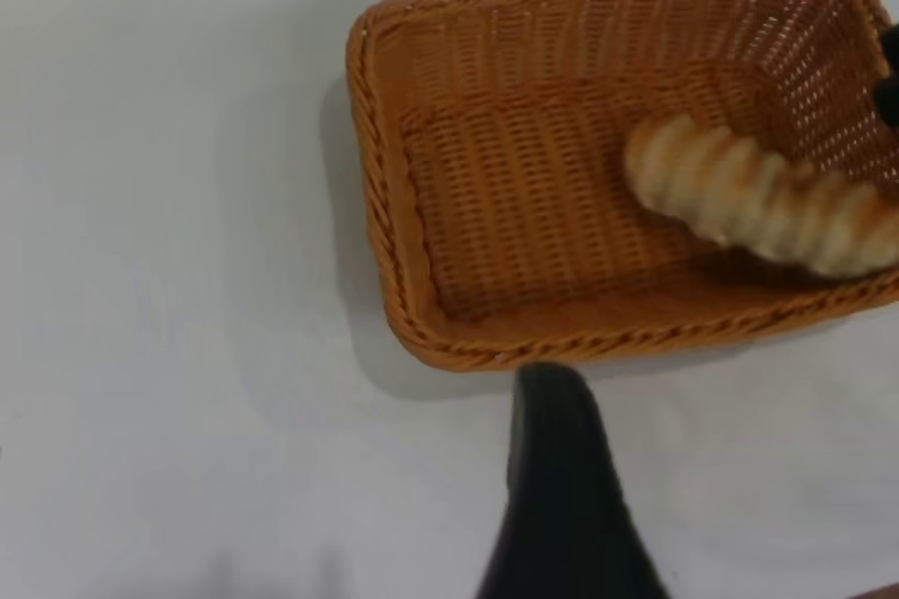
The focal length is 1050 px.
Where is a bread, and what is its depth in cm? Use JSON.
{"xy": [737, 192], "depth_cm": 55.2}
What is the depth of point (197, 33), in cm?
64.4
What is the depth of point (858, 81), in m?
0.583
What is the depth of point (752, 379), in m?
0.596
